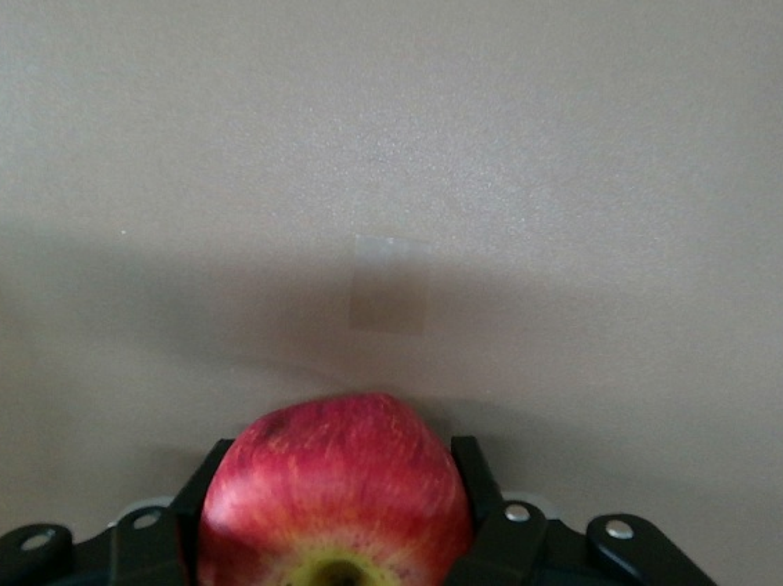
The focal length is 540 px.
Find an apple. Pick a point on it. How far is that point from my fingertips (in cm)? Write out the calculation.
Where the fingertips would meet: pixel (348, 462), depth ≈ 16.4 cm
Apple: pixel (332, 492), depth ≈ 11.5 cm
Forward = object depth − fingertip depth = 11.5 − 16.4 = -4.9 cm
Right of the fingertips ≈ 0.0 cm
Down from the fingertips ≈ -1.2 cm
Distance = √(forward² + right² + down²) = √((-4.9)² + 0.0² + (-1.2)²) = 5.0 cm
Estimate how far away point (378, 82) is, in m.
0.160
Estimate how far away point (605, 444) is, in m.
0.167
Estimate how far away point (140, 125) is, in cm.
16.3
